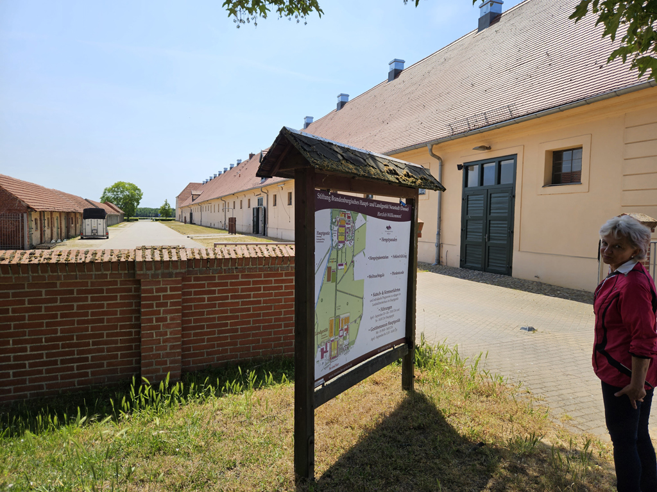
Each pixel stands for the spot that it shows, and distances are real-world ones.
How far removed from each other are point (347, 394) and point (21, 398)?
308 cm

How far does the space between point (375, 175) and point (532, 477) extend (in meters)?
2.29

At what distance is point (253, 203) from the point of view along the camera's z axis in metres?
37.1

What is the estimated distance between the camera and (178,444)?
2861mm

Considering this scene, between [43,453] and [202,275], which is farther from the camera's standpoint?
[202,275]

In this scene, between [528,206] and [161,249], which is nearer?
[161,249]

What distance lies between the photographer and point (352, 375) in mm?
3016

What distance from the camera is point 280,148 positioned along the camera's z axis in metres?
2.53

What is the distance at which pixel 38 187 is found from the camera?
29.1 m

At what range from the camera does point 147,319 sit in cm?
390

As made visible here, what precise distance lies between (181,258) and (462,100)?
528 inches

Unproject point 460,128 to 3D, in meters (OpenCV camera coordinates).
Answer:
(4.30, -3.84, 12.86)

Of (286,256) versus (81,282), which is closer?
(81,282)

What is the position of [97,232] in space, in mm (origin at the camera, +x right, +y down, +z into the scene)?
(-19622, -1173, 33562)

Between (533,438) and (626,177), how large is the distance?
8.10 meters

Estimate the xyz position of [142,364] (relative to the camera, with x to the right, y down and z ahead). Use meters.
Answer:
(-1.84, 1.18, 3.91)

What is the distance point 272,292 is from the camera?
182 inches

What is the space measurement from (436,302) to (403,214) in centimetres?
505

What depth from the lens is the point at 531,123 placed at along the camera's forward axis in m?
10.6

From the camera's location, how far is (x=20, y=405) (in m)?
3.68

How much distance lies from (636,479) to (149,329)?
3914 mm

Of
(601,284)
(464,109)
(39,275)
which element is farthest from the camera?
(464,109)

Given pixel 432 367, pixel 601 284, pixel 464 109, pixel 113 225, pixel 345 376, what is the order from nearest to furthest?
pixel 601 284
pixel 345 376
pixel 432 367
pixel 464 109
pixel 113 225
